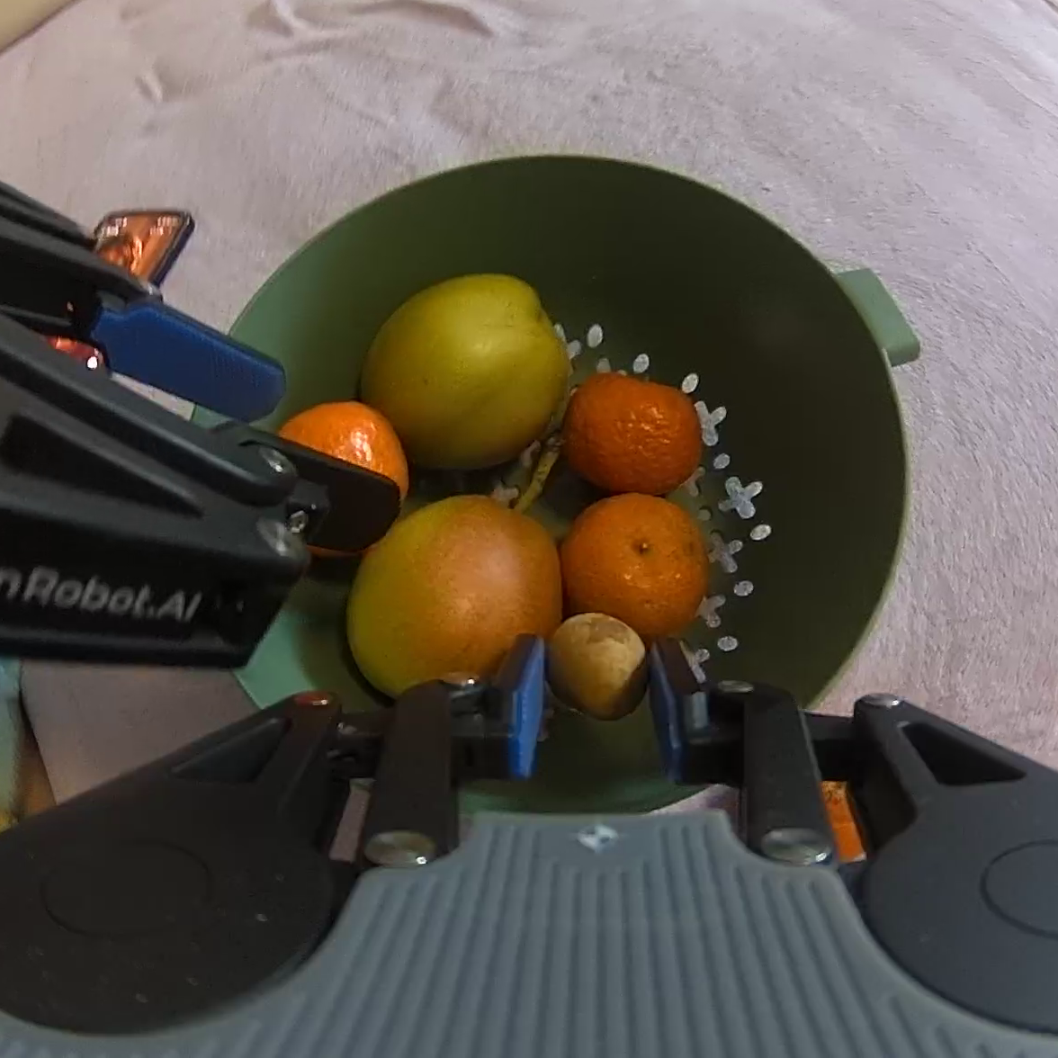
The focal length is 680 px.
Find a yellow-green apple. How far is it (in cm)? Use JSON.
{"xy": [465, 370], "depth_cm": 19.6}
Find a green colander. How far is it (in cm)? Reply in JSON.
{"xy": [654, 239], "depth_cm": 21.8}
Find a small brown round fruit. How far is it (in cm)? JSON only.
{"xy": [596, 667], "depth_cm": 13.7}
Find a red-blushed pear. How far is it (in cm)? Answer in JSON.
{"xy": [455, 581], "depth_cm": 17.6}
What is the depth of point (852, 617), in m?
0.153
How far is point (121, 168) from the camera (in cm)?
30.8
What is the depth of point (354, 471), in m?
0.126
